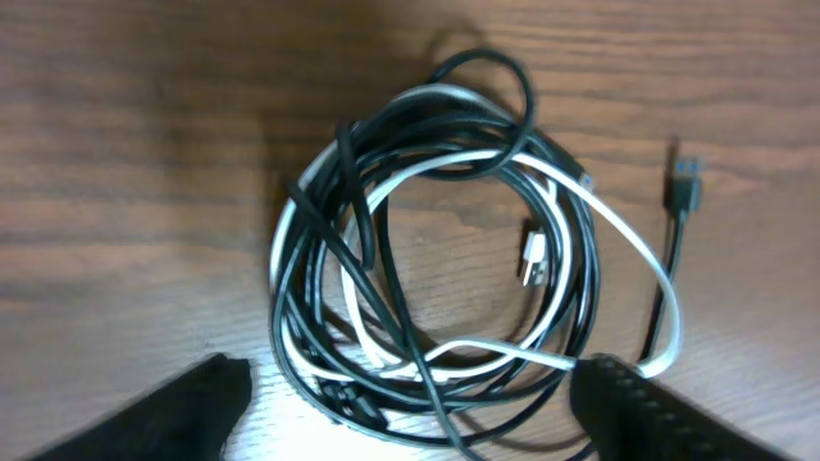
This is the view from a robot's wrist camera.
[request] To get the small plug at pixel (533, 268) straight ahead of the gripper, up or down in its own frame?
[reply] down
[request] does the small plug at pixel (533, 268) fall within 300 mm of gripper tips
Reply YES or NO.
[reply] YES
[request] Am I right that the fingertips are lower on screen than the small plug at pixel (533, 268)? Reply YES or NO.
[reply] YES
